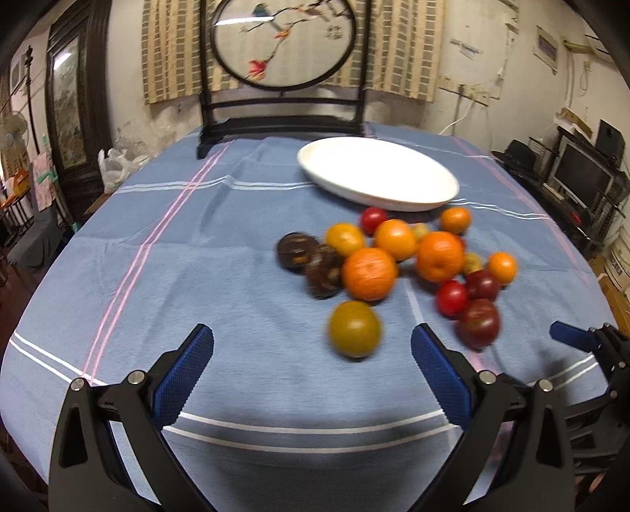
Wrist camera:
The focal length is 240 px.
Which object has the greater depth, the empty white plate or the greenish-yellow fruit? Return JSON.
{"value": "empty white plate"}
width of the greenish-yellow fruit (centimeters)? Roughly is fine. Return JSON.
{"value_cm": 4}
